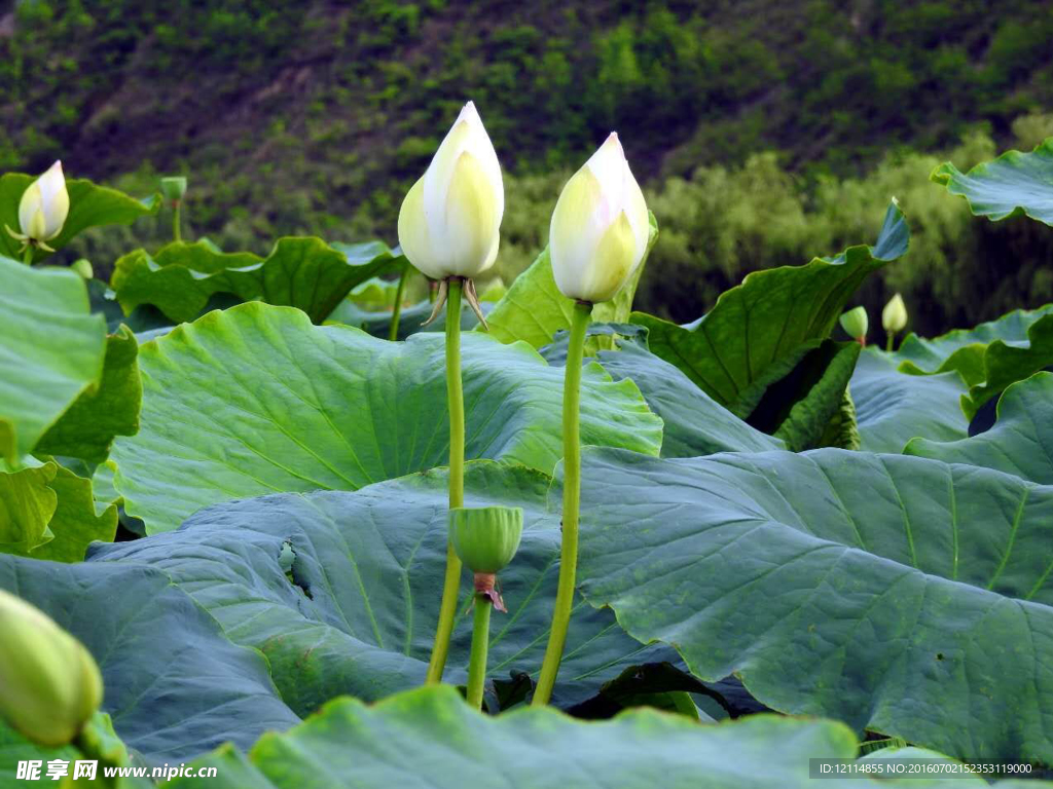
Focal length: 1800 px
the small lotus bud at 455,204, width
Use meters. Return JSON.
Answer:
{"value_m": 0.055}
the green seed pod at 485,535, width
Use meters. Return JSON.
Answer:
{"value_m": 0.037}
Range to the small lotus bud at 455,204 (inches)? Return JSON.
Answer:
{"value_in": 39.7}
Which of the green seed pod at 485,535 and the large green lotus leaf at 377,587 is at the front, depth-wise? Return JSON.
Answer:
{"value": "green seed pod"}
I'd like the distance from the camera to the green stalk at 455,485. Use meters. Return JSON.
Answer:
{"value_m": 1.023}
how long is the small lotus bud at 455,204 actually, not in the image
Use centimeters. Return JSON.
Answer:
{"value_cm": 10.0}
